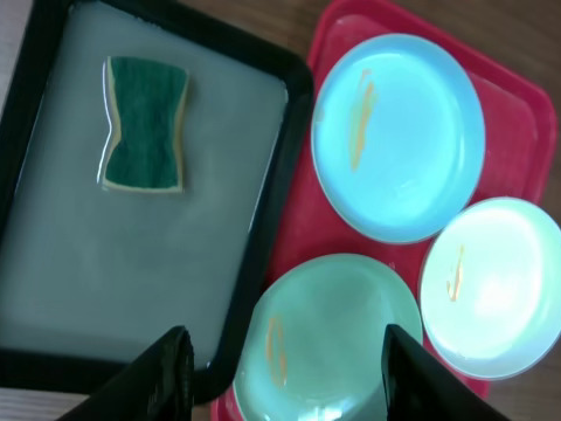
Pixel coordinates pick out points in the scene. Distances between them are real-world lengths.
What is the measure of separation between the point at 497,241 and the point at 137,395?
42.4cm

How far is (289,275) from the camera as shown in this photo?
12.97 inches

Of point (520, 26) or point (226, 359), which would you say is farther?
point (520, 26)

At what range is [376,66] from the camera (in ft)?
1.133

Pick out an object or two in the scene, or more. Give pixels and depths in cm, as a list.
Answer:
- aqua plate [397, 136]: 35.9 cm

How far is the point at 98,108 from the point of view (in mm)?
278

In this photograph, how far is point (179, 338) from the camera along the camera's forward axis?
0.092 meters

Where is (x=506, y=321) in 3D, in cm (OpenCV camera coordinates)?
(25.4, 12.4, 41.6)

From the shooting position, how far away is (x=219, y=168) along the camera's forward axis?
12.14 inches

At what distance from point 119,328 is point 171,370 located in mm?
237

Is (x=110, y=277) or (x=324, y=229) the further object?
(x=324, y=229)

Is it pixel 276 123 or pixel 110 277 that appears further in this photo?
pixel 276 123

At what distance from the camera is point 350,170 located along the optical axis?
1.136 feet

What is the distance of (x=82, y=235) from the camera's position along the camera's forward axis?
28.0 centimetres

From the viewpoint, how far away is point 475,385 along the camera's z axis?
0.417m

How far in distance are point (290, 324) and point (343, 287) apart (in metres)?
0.060

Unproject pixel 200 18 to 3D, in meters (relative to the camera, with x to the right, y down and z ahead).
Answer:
(-0.056, -0.134, 0.265)

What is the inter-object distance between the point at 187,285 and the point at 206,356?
6.3 centimetres
